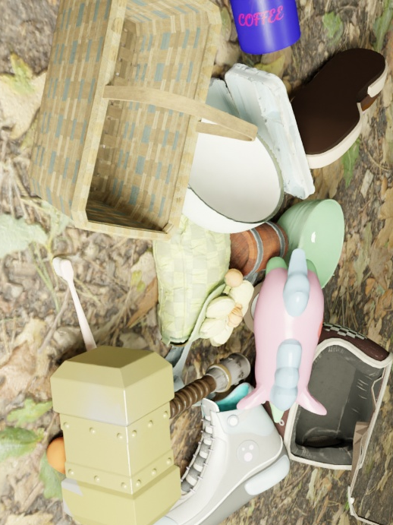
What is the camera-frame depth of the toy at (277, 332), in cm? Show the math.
Opposite edges: (296, 248), (282, 411)
Real size parallel to the image plane: about 21.7 cm
Size in the image = sqrt((296 - 282)^2 + (411 - 248)^2) = 164 px
Focal length: about 700 px
Depth = focal length * real size / size in the image = 700 * 21.7 / 164 = 92.6 cm
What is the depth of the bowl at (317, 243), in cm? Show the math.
Opposite edges: (322, 199), (322, 287)
Real size parallel to the image plane: about 13.8 cm
Size in the image = 287 - 199 = 88 px
Depth = focal length * real size / size in the image = 700 * 13.8 / 88 = 109.8 cm
